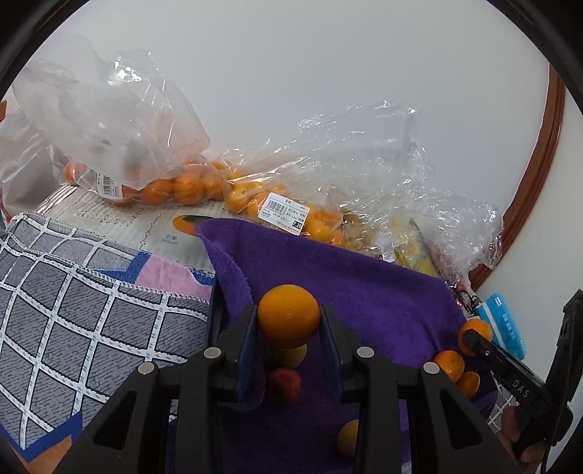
The purple towel at x=403, y=313 is the target. Which way does the largest orange at x=288, y=311 have to move in the image to reach it, right or left?
A. right B. left
A.
Is the largest orange at x=288, y=311 over 60 mm wide?
A. Yes B. No
B.
In the photo, compared with the small yellow-green fruit at x=349, y=433, is the largest orange at x=288, y=311 down or up?
A. up B. down
A.
In this photo, which way must the small yellow-green fruit at x=349, y=433 travel vertically to reach the purple towel at x=403, y=313: up or down?
A. down B. up
B.
The small yellow-green fruit at x=349, y=433 is where the purple towel at x=403, y=313 needs to go. Does it have to move closer to the camera or farther from the camera?
A. closer B. farther
A.
Destination is the largest orange at x=288, y=311. Moving the purple towel at x=403, y=313 there: closer to the camera or farther from the camera?
A. closer B. farther
A.
